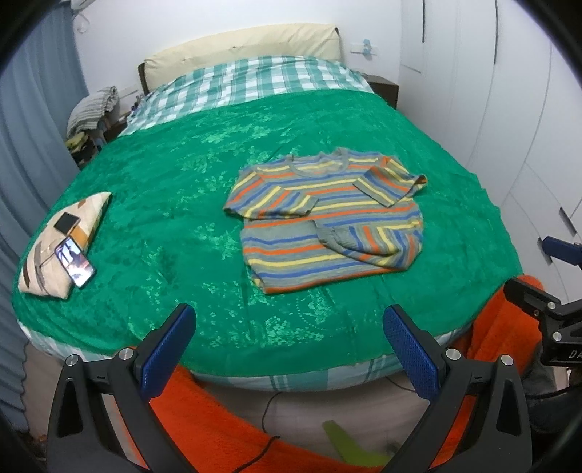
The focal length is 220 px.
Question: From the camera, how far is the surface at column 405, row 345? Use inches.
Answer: about 3.2 in

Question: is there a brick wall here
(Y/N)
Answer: N

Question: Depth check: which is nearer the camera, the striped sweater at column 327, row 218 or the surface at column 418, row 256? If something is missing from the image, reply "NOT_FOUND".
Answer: the surface at column 418, row 256

